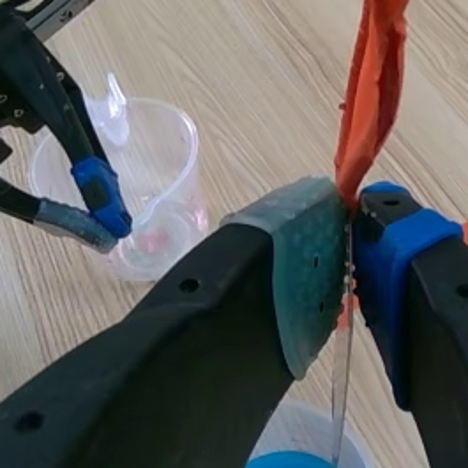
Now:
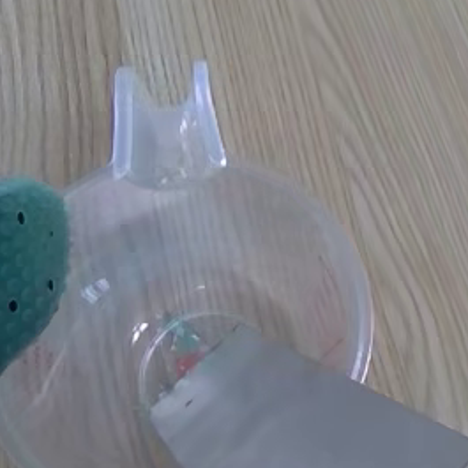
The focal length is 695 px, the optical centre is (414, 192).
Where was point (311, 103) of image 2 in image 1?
[190, 111]
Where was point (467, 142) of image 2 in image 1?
[281, 109]
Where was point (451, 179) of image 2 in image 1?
[274, 128]
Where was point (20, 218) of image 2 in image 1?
on the gripper
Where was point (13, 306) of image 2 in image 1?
on the gripper
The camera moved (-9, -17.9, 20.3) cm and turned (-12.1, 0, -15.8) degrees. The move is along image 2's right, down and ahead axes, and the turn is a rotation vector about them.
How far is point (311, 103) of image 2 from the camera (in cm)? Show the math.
In image 1: (190, 111)
Lens distortion: small
Corrected for the turn = (190, 111) rotated by (12.1, 0, 15.8) degrees = (230, -105)
Shift in y = -105 - 103 = -208 px
Pixels from centre = -105 - 192 = -297 px
Depth = (focal length * move down - pixels from centre * move ahead) / shift = (695 * (-17.9) - (-297) * 20.3) / (-208) = (-12440.5 - (-6029.1)) / (-208) = -6411.4 / (-208) = 30.8 cm
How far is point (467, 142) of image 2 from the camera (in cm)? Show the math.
In image 1: (281, 109)
Lens distortion: small
Corrected for the turn = (281, 109) rotated by (12.1, 0, 15.8) degrees = (324, -80)
Shift in y = -80 - 142 = -222 px
Pixels from centre = -80 - 192 = -272 px
Depth = (focal length * move down - pixels from centre * move ahead) / shift = (695 * (-17.9) - (-272) * 20.3) / (-222) = (-12440.5 - (-5521.6)) / (-222) = -6918.9 / (-222) = 31.2 cm
